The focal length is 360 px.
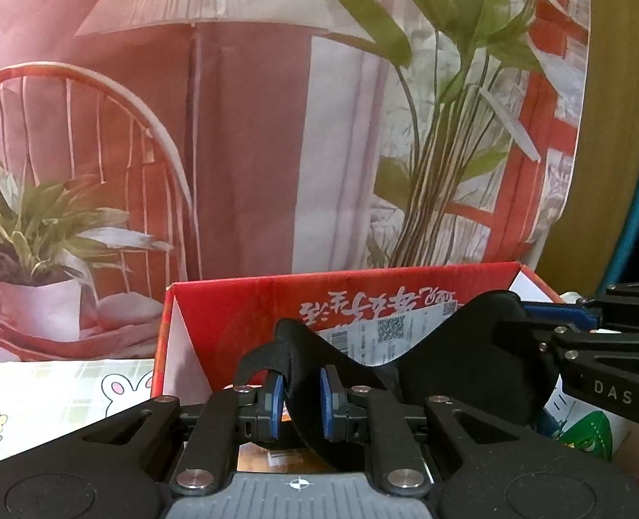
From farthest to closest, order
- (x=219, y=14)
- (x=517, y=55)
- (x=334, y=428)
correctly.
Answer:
(x=517, y=55)
(x=219, y=14)
(x=334, y=428)

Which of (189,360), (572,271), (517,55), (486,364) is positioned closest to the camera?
(486,364)

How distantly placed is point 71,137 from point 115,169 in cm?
5.9

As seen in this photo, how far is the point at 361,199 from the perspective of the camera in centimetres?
41.5

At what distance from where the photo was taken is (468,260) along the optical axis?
491 mm

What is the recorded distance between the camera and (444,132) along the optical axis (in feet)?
1.264

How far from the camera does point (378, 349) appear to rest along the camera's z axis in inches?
11.58

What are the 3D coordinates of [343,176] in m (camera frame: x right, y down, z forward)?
(0.027, -0.093, 0.390)

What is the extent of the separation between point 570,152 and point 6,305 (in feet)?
2.611

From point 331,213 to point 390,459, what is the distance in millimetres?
362

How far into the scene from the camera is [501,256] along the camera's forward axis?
485 mm

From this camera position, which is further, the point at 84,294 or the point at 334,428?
the point at 84,294

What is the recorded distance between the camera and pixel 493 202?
0.452m

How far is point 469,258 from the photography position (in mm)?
491

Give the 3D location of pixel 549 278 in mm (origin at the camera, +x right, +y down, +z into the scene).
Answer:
(428, 26, 562)

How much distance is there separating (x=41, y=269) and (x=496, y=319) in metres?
0.445

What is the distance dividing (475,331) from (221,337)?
0.178 m

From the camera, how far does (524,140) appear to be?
0.404 meters

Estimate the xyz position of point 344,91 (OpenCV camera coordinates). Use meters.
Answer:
(0.027, -0.170, 0.332)

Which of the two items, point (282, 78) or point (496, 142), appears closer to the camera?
point (282, 78)

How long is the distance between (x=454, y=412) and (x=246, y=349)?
0.667 feet

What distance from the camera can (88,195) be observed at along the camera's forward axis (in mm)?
305

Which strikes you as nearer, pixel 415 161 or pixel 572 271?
pixel 415 161
